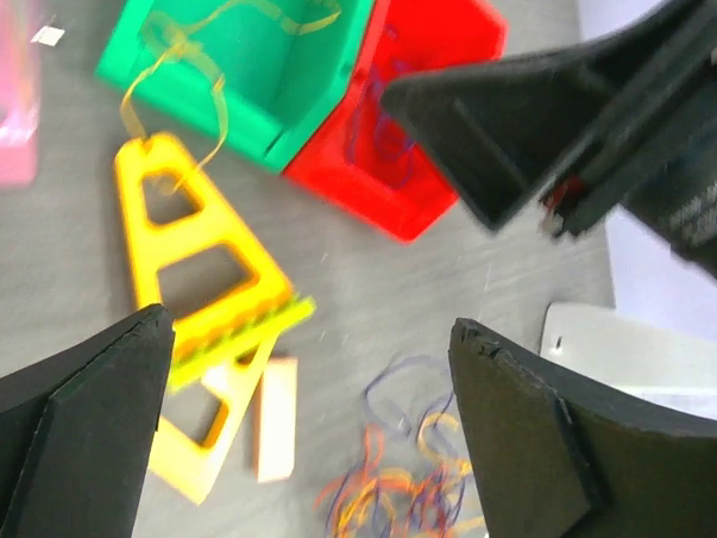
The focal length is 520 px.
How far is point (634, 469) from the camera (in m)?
0.06
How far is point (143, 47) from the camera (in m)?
0.26
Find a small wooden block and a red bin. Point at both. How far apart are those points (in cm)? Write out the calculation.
Small wooden block: pixel (274, 446), depth: about 33.7 cm
Red bin: pixel (434, 29), depth: about 39.9 cm
Gap across the image: about 32.6 cm
Depth gap = 39.9 - 33.7 = 6.2 cm
Distance = sqrt(gap across the image^2 + depth gap^2) = sqrt(32.6^2 + 6.2^2) = 33.2 cm
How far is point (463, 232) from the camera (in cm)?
47.0
